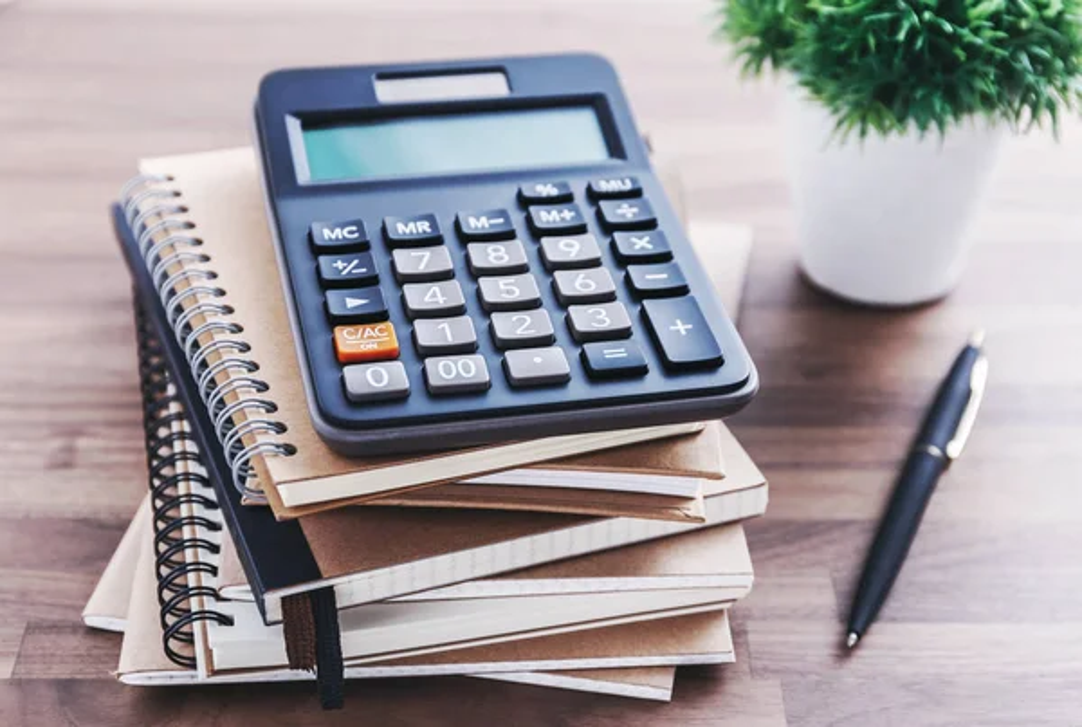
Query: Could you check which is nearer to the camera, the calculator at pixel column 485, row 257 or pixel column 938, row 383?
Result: I'd say the calculator at pixel column 485, row 257.
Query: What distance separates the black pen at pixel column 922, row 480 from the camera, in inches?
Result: 26 inches, roughly.
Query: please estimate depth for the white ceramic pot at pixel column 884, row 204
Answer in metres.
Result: Around 0.69 metres.
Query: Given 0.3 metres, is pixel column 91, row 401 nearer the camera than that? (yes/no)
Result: no
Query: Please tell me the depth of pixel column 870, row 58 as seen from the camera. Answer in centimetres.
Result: Roughly 64 centimetres from the viewpoint.
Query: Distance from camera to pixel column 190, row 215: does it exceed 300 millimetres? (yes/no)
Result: yes
